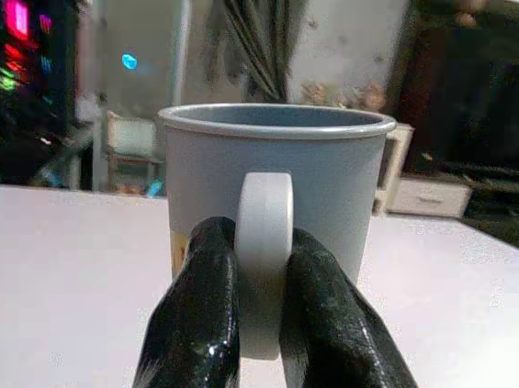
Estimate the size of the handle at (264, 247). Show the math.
Actual size ≈ 4.5 cm
Endpoints: (264, 172), (264, 358)
Size in the image = 358 − 172 = 186 px
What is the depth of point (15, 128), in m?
0.859
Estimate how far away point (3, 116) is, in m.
0.840
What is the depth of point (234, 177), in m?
0.107
